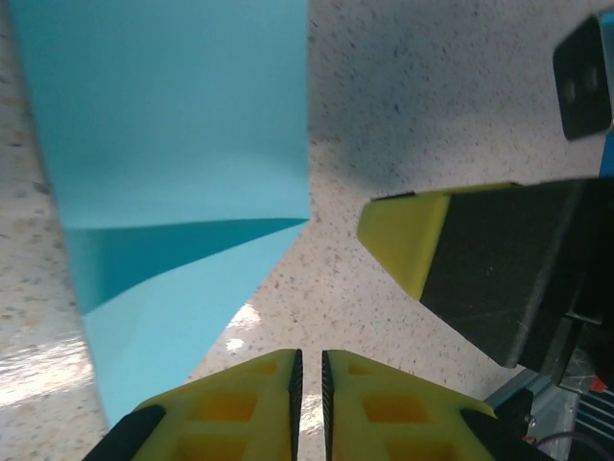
<question>how far away is the sheet near (163, 134) from the spot at pixel (485, 233)
No need to be exact.</question>
<answer>127 mm</answer>
<question>how far away is the spot at pixel (213, 59) from the spot at pixel (177, 302)
No need to be exact.</question>
<answer>109 mm</answer>
<question>how far away is the spot at pixel (240, 266) from the spot at pixel (613, 142)
No need to be exact.</question>
<answer>535 mm</answer>
<question>how far away is the spot at pixel (328, 273) from the spot at pixel (551, 210)
No need to be exact.</question>
<answer>136 mm</answer>
<question>Which one is deeper in the image, the sheet near (163, 134) or the spot at pixel (240, 266)?</question>
<answer>the spot at pixel (240, 266)</answer>
<question>Hey, which is nearer the camera, the spot at pixel (485, 233) or the spot at pixel (328, 273)?</question>
<answer>the spot at pixel (485, 233)</answer>
<question>depth of the spot at pixel (551, 210)
No need to be exact.</question>
<answer>105 mm</answer>
<question>Estimate depth: the spot at pixel (613, 142). No need to be exact.</question>
<answer>478 mm</answer>
